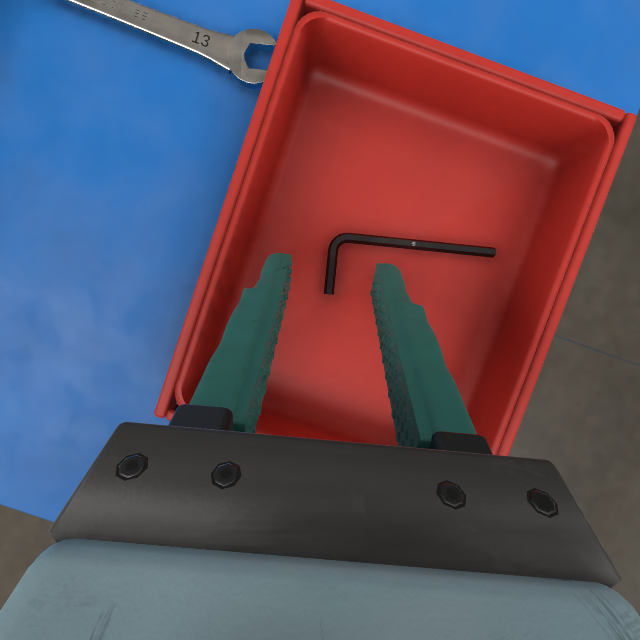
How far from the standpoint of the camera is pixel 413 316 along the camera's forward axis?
0.402ft

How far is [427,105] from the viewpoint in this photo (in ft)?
0.625

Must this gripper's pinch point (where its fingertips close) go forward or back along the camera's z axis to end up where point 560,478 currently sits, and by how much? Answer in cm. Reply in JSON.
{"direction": "back", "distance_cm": 10.6}

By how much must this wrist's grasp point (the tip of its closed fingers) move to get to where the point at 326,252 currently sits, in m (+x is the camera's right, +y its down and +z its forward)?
(-0.002, -0.017, 0.032)

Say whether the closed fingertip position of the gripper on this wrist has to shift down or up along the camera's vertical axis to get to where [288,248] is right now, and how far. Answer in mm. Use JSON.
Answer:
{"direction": "up", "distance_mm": 19}

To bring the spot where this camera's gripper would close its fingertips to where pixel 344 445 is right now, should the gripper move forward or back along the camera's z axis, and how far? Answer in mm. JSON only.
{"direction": "back", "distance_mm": 104}

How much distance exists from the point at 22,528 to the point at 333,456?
1404 millimetres

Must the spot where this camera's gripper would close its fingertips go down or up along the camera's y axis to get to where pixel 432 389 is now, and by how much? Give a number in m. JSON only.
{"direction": "down", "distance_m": 0.041}

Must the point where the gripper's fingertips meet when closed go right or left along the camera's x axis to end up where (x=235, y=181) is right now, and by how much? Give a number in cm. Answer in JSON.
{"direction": "left", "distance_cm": 4.6}

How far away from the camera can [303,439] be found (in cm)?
6.3

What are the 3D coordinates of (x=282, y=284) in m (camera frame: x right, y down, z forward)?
(-0.015, -0.014, 0.135)

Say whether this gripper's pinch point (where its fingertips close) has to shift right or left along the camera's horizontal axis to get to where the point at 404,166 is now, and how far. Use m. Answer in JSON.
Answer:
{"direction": "right", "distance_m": 0.042}

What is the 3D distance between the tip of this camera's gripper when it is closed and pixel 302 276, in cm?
3.7

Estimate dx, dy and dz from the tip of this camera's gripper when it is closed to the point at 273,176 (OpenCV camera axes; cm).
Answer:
(-3.2, -5.8, 2.6)

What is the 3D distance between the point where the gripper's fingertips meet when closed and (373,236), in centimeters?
4.4

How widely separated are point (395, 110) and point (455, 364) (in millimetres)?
150

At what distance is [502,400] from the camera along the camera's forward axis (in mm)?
173

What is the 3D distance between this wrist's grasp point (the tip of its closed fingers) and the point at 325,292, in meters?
0.030

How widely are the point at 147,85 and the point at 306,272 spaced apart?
140 mm

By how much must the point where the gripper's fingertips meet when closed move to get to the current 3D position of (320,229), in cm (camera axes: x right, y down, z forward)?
(-0.6, -3.0, 3.1)
